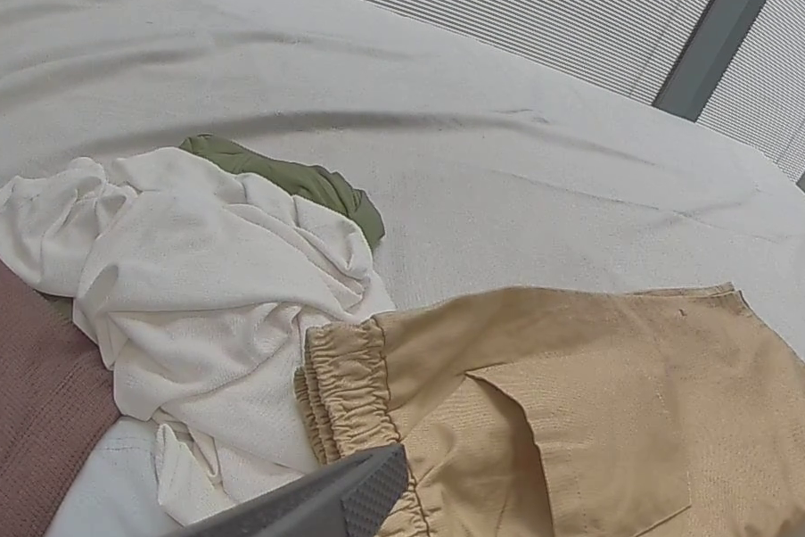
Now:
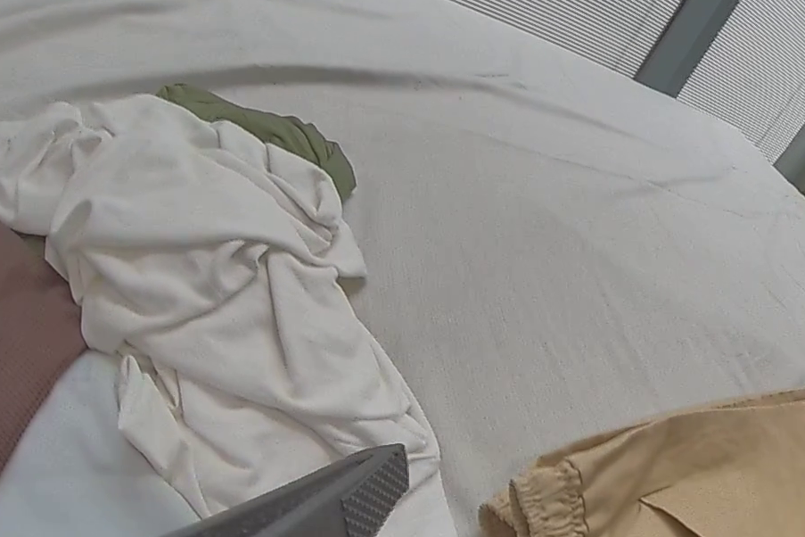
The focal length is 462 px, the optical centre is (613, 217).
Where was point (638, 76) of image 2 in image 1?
[657, 102]
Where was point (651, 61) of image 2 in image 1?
[668, 87]
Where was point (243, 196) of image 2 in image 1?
[273, 254]
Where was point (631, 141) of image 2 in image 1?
[655, 171]
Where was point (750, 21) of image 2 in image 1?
[765, 42]
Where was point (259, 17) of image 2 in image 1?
[280, 63]
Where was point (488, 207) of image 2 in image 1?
[518, 249]
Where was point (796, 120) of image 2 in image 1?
out of view
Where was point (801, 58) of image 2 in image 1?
out of view
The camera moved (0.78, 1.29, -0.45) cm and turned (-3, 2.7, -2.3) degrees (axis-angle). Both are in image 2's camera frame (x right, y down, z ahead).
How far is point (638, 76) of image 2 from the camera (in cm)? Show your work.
Same point in image 1: (657, 102)
Lens distortion: small
Corrected for the turn = (657, 102) rotated by (3, -2.7, 2.3) degrees = (641, 78)
Disparity in x = 641 - 638 = 3 px, too small to triangulate
Depth ≈ 152.9 cm
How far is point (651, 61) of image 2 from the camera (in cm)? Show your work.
Same point in image 1: (668, 87)
Lens distortion: small
Corrected for the turn = (668, 87) rotated by (3, -2.7, 2.3) degrees = (652, 63)
Disparity in y = 63 - 61 = 2 px, too small to triangulate
Depth ≈ 149.9 cm
